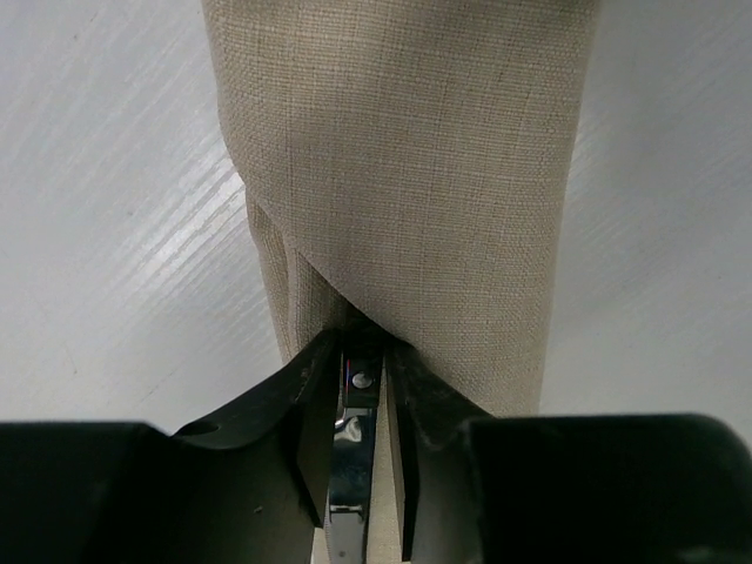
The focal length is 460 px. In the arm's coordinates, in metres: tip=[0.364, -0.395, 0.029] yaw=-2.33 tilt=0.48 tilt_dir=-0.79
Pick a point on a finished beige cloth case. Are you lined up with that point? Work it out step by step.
Finished beige cloth case: pixel (401, 132)
Going straight down, the gripper lands at: (361, 338)
Error right in the picture ≈ 0.011 m
Error up in the picture ≈ 0.065 m
Picture right, in the arm's axes = (cos(yaw), sin(yaw)) = (cos(-2.33), sin(-2.33)) = (-0.688, -0.725)
Picture up, in the arm's axes = (-sin(yaw), cos(yaw)) = (0.725, -0.688)
Move = error right × picture right + error up × picture up = 0.011 × (-0.688, -0.725) + 0.065 × (0.725, -0.688) = (0.040, -0.053) m
Goal = tip + move = (0.364, -0.395) + (0.040, -0.053) = (0.404, -0.448) m
Distance to move = √(0.040² + (-0.053)²) = 0.066 m
Lined up (within 0.02 m)? 0.066 ≥ 0.02, so no
